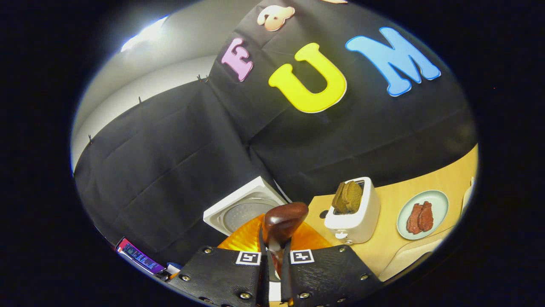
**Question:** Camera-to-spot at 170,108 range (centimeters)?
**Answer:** 78.0 centimetres.

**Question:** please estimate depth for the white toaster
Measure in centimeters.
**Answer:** 29.7 centimetres.

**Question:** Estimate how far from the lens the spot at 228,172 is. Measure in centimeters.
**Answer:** 83.6 centimetres.

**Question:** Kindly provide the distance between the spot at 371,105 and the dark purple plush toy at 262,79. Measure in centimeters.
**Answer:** Not visible.

